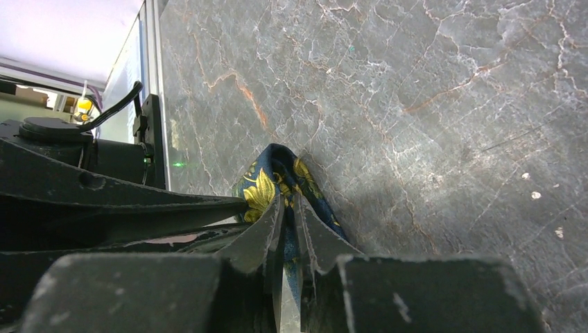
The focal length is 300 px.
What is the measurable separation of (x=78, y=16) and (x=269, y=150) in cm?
52.9

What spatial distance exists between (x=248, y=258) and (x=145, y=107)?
0.390 m

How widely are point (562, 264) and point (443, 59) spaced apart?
9.1 cm

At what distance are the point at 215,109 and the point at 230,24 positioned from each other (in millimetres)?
81

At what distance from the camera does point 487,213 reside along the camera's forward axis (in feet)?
0.378

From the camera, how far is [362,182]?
15.8cm

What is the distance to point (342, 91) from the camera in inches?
6.83

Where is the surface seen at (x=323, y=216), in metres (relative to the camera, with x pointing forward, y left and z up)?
(0.165, -0.017, -0.027)

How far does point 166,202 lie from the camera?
0.137 metres

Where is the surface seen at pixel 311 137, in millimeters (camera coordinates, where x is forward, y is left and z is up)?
(187, -12, 19)

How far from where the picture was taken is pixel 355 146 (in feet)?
0.534

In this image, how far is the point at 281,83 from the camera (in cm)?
21.5

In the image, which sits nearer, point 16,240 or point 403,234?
point 16,240

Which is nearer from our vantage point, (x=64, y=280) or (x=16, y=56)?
(x=64, y=280)

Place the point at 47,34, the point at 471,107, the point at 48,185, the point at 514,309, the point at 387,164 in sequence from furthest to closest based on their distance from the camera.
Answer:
the point at 47,34 → the point at 387,164 → the point at 471,107 → the point at 48,185 → the point at 514,309

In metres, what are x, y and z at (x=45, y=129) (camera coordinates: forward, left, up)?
(0.271, 0.226, 0.035)

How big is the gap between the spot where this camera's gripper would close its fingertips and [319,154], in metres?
0.044

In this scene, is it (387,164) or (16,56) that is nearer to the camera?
(387,164)

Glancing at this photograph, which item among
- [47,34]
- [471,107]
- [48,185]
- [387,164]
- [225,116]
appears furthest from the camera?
[47,34]

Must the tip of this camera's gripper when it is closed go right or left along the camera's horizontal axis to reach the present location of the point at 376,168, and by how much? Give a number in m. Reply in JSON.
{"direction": "right", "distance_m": 0.044}

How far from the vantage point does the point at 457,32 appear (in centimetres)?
13.1

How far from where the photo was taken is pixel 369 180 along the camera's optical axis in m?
0.154

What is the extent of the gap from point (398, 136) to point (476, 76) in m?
0.040

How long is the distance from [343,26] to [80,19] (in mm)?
531

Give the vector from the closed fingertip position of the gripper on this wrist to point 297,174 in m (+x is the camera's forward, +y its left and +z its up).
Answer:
(0.026, -0.004, 0.013)

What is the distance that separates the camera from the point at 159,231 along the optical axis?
0.142m

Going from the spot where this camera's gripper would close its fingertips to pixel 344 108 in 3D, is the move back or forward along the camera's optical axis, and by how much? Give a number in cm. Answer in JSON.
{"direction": "forward", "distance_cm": 2.2}
